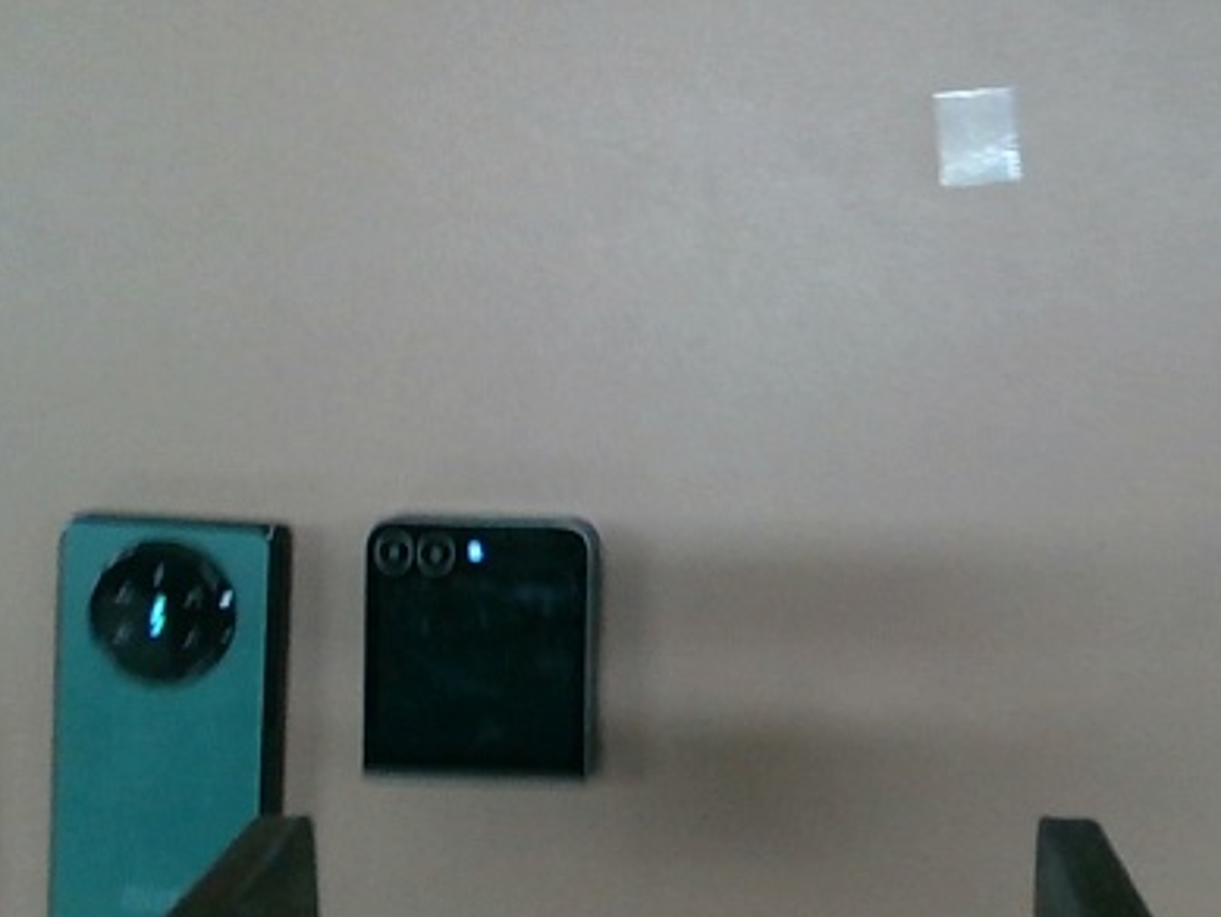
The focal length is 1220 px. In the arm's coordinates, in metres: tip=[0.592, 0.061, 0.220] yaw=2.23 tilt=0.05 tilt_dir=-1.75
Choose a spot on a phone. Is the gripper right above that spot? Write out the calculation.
Phone: at (481, 601)
Where the gripper would land: (746, 544)
Gap right in the picture ~ -0.083 m
Gap up in the picture ~ -0.014 m
Picture right, in the arm's axes = (cos(yaw), sin(yaw)) = (cos(2.23), sin(2.23)) = (-0.612, 0.790)
Picture up, in the arm's axes = (-sin(yaw), cos(yaw)) = (-0.790, -0.612)
Move = gap right * picture right + gap up * picture up = -0.083 * (-0.612, 0.790) + (-0.014) * (-0.790, -0.612) = (0.062, -0.057) m
Target = tip + move = (0.592, 0.061) + (0.062, -0.057) = (0.654, 0.004) m
Length of the move = sqrt(0.062**2 + (-0.057)**2) = 0.084 m
Lined up (within 0.02 m)? 0.084 >= 0.02, so no
